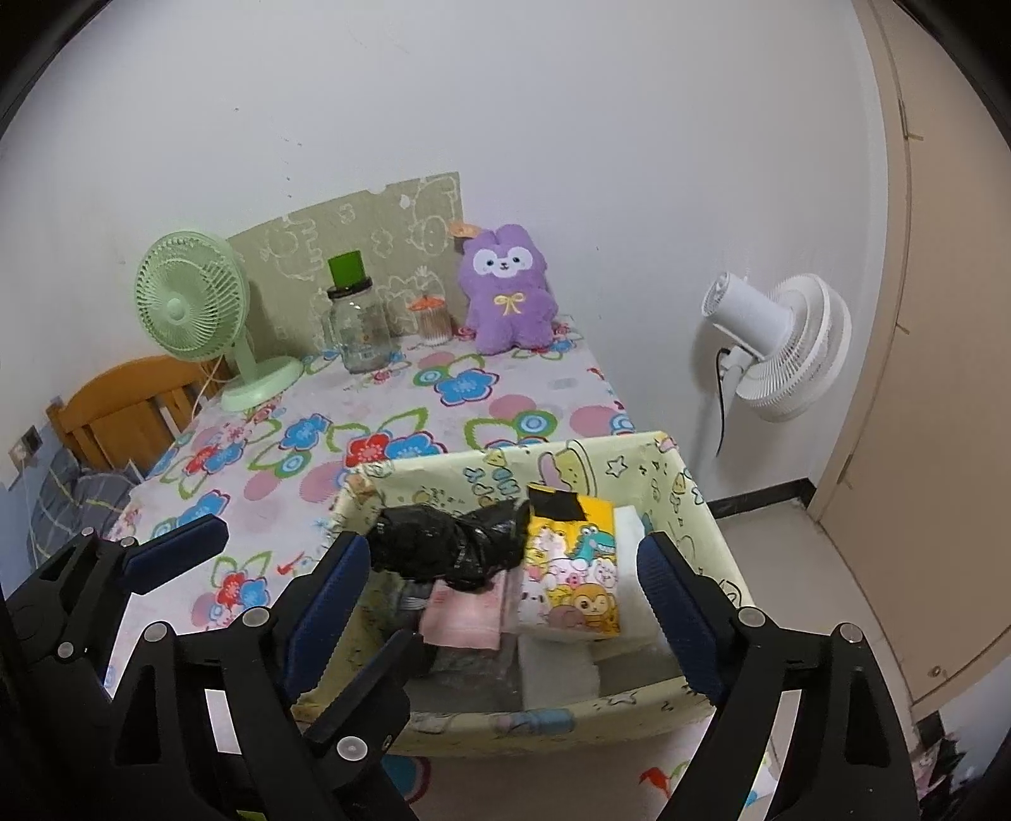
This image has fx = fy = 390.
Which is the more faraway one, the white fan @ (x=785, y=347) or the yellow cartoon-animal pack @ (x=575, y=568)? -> The white fan
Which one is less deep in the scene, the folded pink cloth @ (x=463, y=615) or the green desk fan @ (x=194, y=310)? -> The folded pink cloth
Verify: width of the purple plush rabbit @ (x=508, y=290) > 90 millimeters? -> Yes
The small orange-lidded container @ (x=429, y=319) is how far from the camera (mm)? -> 606 millimeters
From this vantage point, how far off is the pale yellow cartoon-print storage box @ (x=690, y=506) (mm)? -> 178 millimeters
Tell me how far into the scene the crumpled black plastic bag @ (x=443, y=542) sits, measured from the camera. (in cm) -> 18.7 centimeters
